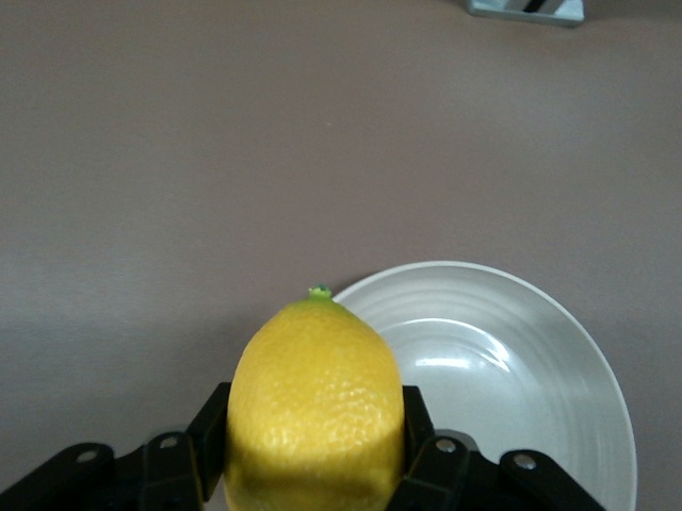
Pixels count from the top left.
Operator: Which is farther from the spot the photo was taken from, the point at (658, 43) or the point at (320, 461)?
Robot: the point at (658, 43)
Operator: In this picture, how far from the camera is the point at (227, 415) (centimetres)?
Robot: 13 centimeters
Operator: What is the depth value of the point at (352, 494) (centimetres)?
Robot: 11 centimeters
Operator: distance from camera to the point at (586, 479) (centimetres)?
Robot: 22 centimeters
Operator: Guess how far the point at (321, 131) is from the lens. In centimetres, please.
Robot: 25 centimeters
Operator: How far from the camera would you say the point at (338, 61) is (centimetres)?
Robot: 26 centimeters
